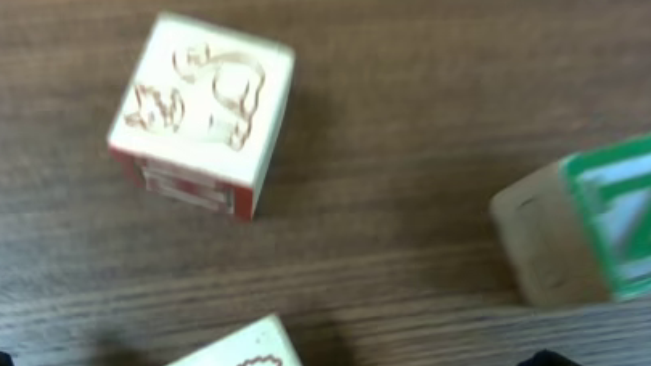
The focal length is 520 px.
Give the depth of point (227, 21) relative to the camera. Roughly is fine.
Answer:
Close to 143 millimetres.
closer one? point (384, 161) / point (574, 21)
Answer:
It looks like point (384, 161) is nearer.
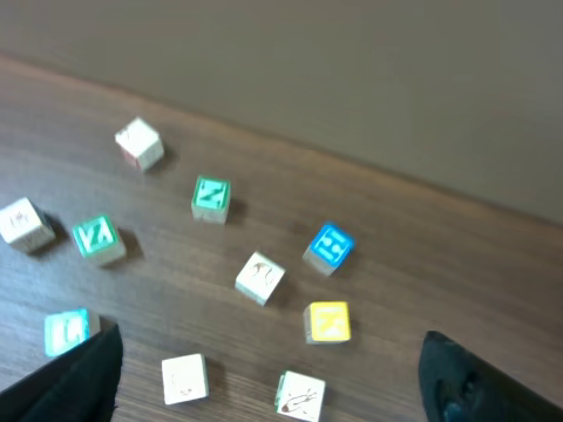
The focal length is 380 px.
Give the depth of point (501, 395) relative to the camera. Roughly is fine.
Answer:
Close to 64 millimetres.
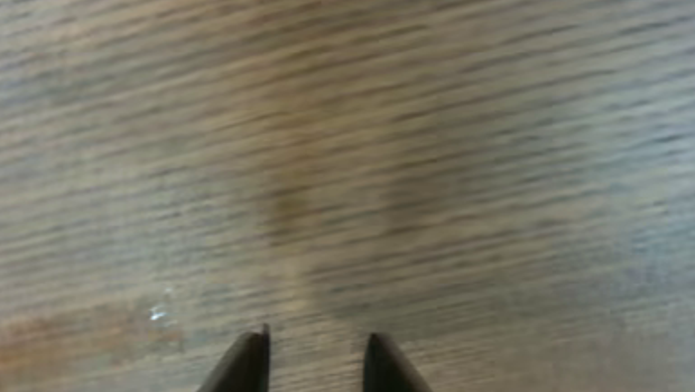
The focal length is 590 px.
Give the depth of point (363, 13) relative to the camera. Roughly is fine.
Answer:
Close to 84 millimetres.
